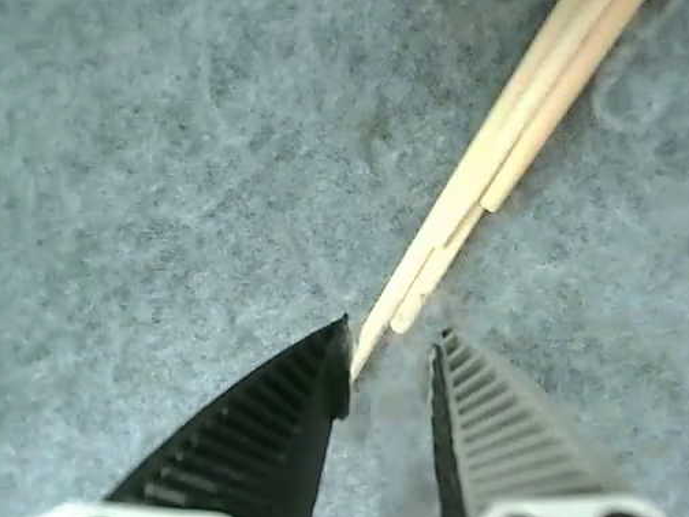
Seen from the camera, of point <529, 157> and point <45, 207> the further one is point <45, 207>.
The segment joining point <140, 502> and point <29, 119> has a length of 11 centimetres.
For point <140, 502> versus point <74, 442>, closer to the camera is point <140, 502>.
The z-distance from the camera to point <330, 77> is 14 centimetres.
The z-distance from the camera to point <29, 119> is 16 centimetres.
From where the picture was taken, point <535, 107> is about 14 centimetres away.
